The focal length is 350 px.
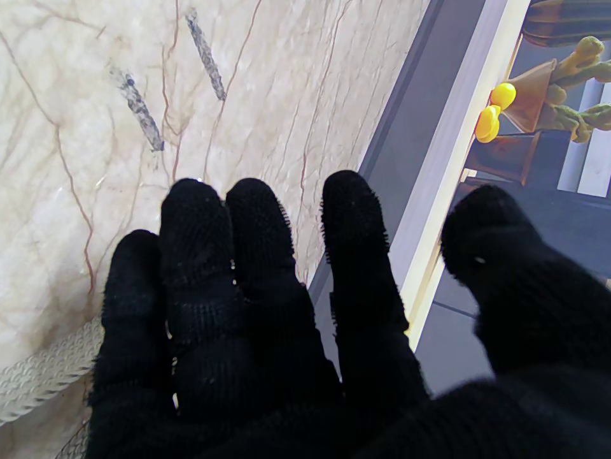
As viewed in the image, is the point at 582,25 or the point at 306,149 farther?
the point at 582,25

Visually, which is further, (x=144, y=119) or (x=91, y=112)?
(x=144, y=119)

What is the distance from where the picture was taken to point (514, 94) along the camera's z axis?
18.13 inches

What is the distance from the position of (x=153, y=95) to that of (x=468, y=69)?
1.592 ft

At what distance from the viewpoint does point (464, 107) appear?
1.590 ft

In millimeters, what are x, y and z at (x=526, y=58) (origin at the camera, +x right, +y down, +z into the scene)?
(299, -232, 478)

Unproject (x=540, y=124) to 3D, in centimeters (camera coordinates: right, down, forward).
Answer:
(28.8, -12.9, 43.4)

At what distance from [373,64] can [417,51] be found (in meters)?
0.166

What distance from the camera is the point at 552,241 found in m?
0.381

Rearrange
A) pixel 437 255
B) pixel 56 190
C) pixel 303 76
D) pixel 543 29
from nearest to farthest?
pixel 56 190 → pixel 303 76 → pixel 437 255 → pixel 543 29

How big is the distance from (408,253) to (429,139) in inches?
6.63

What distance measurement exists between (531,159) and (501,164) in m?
0.032

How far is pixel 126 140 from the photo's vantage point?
16.6 centimetres

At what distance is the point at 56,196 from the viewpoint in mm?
144

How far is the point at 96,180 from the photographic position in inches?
6.22

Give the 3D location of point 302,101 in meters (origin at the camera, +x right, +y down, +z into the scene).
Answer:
(-0.003, -0.113, 0.308)

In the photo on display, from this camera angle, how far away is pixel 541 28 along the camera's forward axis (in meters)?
0.484

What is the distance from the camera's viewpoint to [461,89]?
1.633 feet

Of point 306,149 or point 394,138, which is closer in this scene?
point 306,149

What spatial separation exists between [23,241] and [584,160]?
0.510 m

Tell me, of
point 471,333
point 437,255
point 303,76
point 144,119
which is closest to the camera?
point 144,119

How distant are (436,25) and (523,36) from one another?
0.431 feet

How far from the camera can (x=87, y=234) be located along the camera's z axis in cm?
16.2
